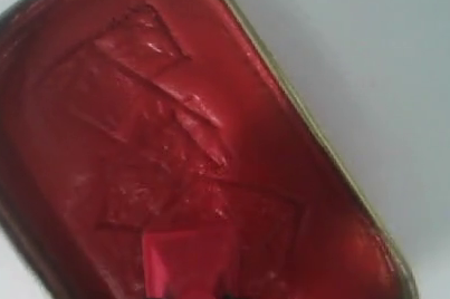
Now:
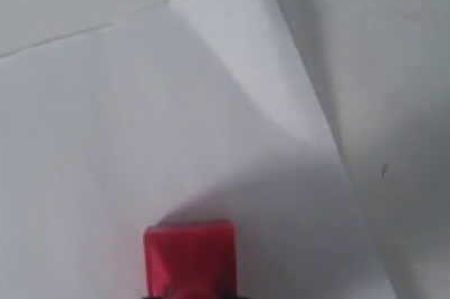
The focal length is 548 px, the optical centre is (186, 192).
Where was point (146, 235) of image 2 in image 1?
moved
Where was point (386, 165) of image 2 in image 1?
out of view
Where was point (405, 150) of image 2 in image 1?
out of view
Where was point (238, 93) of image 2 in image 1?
out of view
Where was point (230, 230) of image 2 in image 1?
moved
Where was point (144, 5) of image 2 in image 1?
out of view
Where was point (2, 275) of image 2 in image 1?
out of view
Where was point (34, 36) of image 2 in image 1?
out of view
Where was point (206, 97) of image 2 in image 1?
out of view
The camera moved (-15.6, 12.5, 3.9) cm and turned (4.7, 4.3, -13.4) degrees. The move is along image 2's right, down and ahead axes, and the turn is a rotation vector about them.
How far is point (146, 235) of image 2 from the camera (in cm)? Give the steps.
Same point in image 1: it moved, so can't triangulate
Depth by eye: about 12.1 cm
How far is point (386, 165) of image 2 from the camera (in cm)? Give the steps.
Same point in image 1: out of view, so can't triangulate
Depth by eye: about 14.0 cm
